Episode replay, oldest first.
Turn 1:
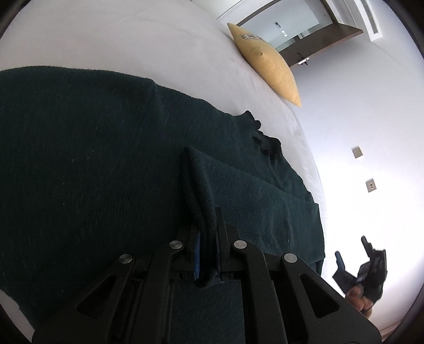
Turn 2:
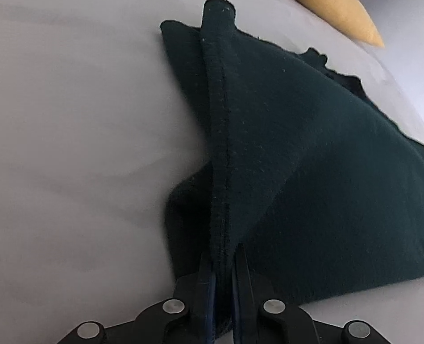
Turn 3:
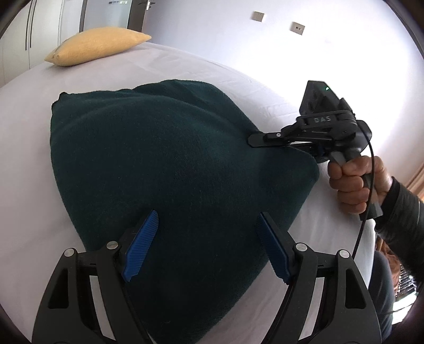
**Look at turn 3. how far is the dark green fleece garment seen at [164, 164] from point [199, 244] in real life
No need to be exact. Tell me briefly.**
3 in

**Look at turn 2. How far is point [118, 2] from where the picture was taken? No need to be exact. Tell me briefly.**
Its depth is about 9 in.

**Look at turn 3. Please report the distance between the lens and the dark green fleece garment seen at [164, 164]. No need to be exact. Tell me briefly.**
Its depth is about 5 in.

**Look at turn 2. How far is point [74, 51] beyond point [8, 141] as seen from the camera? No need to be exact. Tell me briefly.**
My estimate is 2 in.

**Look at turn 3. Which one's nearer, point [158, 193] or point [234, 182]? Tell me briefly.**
Going with point [158, 193].

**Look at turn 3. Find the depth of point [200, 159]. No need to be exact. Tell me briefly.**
It's about 6 in away.

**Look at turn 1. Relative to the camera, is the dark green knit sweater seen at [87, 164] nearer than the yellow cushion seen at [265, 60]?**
yes

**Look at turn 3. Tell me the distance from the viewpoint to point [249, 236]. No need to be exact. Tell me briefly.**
Maybe 5 in.

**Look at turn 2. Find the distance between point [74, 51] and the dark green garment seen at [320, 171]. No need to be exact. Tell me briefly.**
Estimated: 8 in.

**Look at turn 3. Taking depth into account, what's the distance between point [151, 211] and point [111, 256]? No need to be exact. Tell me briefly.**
About 2 in, straight-line.

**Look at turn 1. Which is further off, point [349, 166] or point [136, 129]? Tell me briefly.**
Looks like point [349, 166].

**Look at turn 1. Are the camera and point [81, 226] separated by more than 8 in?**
no

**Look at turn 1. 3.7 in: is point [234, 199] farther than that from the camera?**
yes

